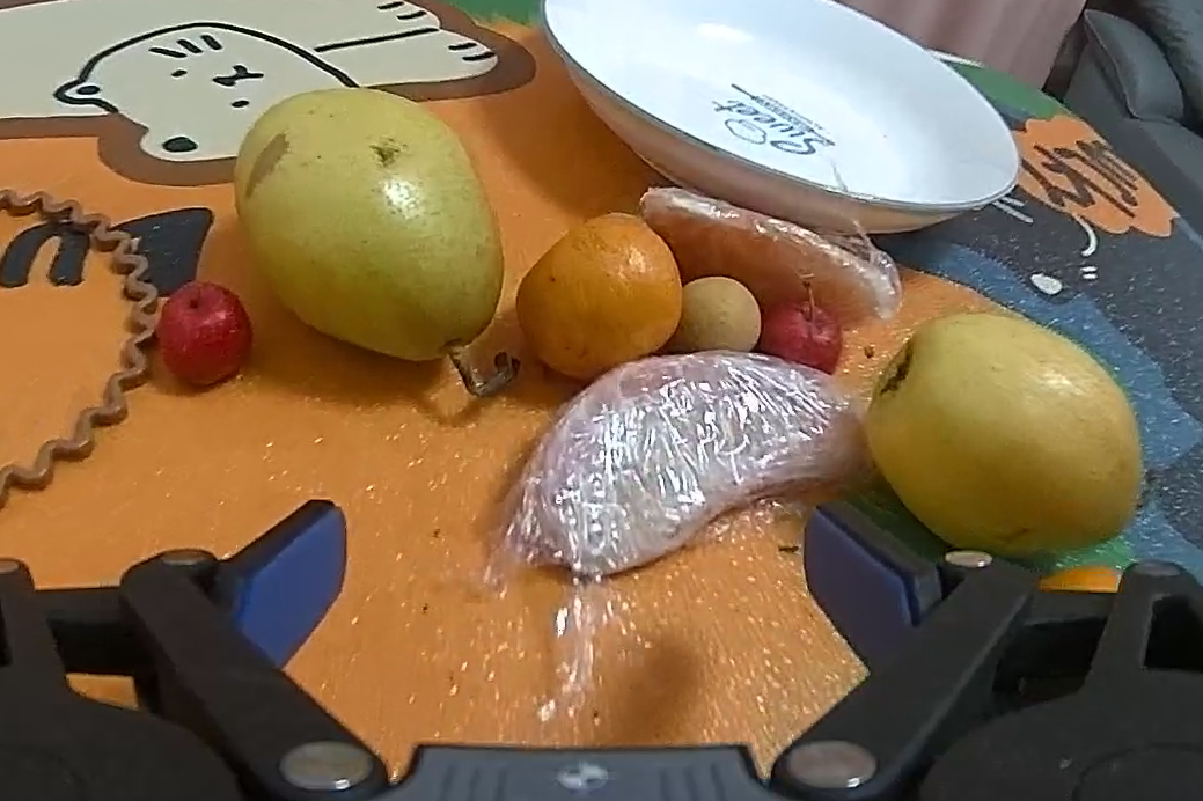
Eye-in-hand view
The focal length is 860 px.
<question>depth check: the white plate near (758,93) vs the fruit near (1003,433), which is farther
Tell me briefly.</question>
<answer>Looks like the white plate.</answer>
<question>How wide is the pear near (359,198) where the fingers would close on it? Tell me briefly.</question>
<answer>5.8 cm wide.</answer>
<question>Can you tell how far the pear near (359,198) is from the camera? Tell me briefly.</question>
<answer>18.6 cm, roughly.</answer>
